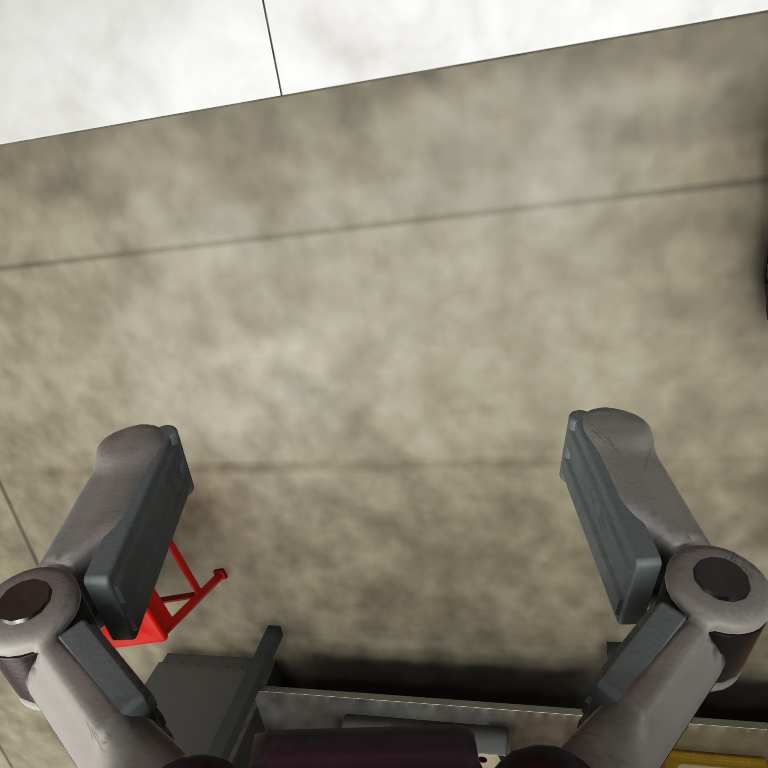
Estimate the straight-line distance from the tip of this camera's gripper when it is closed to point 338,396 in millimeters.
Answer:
1436

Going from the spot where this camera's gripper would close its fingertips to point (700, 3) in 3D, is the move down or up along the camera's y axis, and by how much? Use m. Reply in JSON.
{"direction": "up", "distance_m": 0.258}

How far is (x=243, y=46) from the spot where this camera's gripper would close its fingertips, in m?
0.462

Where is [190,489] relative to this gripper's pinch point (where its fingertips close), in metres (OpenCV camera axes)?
(-0.035, 0.008, 0.001)

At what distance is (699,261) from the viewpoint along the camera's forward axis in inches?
49.28

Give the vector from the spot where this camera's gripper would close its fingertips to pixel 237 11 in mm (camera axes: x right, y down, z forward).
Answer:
(-106, -287, 353)

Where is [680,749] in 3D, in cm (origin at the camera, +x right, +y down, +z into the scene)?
(71.7, 88.4, 154.6)

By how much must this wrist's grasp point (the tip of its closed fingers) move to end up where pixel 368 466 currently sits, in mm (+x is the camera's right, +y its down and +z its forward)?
(-37, 198, 1502)

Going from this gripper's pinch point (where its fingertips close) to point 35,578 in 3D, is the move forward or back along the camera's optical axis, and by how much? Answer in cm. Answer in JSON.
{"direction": "back", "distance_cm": 3.2}

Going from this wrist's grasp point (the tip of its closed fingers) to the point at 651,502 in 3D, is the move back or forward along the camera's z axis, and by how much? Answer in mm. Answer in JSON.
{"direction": "back", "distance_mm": 25}

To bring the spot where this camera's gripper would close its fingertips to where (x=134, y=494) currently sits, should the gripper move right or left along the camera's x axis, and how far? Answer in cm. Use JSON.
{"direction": "left", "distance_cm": 3.8}

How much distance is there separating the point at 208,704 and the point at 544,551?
1.095 m

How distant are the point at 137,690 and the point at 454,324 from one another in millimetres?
1359

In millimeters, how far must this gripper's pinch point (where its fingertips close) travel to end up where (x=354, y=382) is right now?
1408

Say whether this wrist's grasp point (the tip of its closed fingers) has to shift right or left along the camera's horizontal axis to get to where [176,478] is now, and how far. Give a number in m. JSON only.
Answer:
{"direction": "left", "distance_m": 0.036}

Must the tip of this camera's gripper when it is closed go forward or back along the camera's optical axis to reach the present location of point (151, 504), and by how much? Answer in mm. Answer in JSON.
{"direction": "back", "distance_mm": 17}

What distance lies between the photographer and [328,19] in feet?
1.517

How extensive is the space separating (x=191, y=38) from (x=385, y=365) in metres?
1.037

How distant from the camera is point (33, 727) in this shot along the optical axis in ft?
8.093

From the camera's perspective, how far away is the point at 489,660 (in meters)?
1.823
